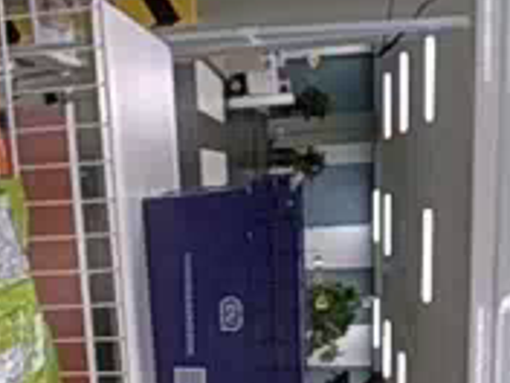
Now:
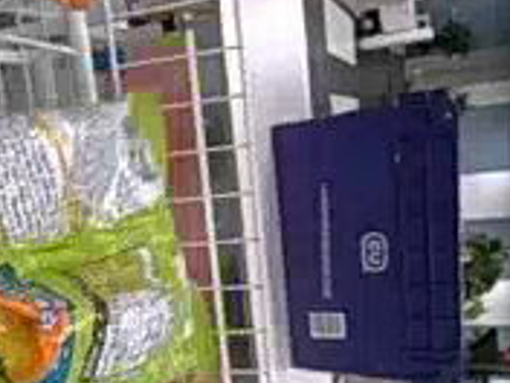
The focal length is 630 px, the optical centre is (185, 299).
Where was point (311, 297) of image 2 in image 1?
[176, 353]
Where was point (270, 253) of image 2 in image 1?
[140, 312]
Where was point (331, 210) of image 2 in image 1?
[194, 275]
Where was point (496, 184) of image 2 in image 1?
[349, 237]
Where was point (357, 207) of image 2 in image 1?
[216, 273]
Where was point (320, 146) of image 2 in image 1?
[184, 218]
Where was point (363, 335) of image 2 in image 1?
out of view
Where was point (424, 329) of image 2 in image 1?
[273, 382]
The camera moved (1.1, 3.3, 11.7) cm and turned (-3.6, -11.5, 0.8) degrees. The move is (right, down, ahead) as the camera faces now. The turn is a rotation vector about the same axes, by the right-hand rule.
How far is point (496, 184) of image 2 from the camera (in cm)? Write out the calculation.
In image 1: (349, 237)
Lens distortion: small
Corrected for the turn = (349, 237) rotated by (3.6, 11.5, -0.8) degrees = (494, 187)
Disparity in y = 187 − 184 = 3 px, too small to triangulate
Estimated depth ≈ 930.7 cm
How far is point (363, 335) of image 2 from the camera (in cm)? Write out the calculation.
In image 1: out of view, so can't triangulate
Estimated depth ≈ 119.9 cm
